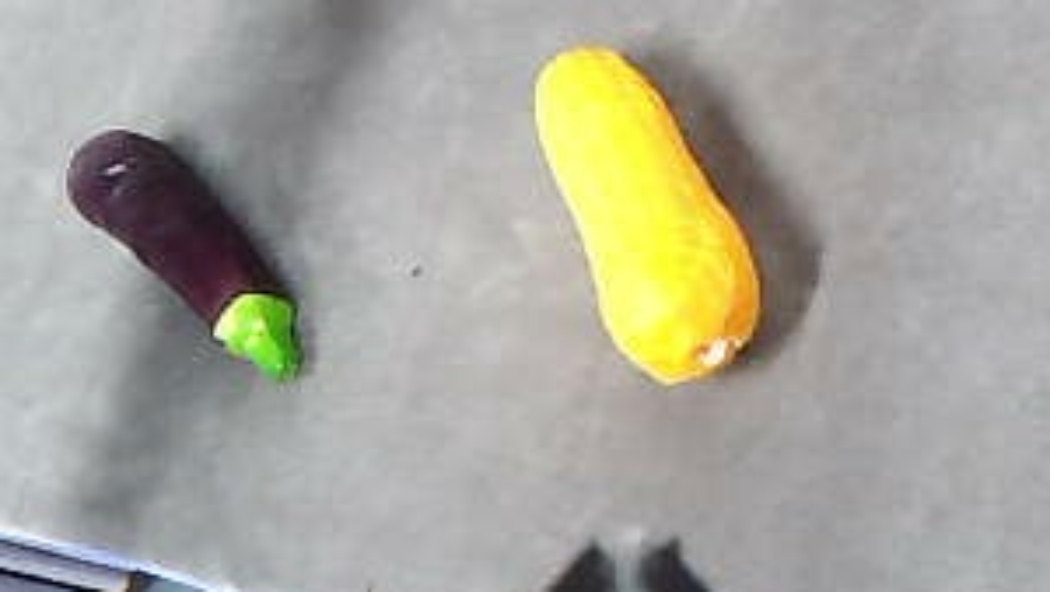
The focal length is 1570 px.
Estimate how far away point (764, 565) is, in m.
0.440
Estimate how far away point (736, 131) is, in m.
0.501
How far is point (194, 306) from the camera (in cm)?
60.1
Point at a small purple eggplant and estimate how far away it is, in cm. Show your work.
Location: (183, 243)
Edges: (165, 285), (233, 213)
Apparent span = √((233 − 165)² + (285 − 213)²) = 99 px
Actual span ≈ 4.0 cm
Distance = focal length × actual span ÷ apparent span = 1570 × 4.0 ÷ 99 = 63.4 cm
